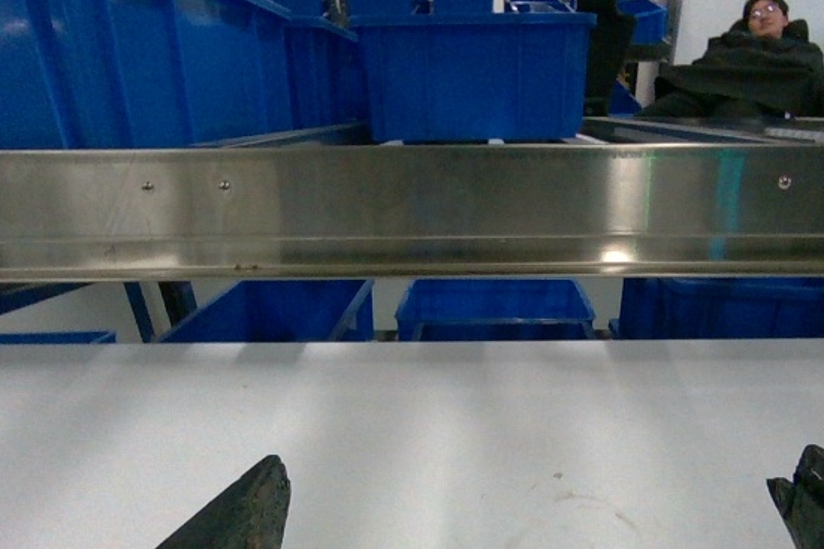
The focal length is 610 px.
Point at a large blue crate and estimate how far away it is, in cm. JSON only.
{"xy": [497, 74], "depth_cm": 87.9}
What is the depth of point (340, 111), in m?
0.95
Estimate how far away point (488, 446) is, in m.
0.42
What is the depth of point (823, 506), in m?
0.09
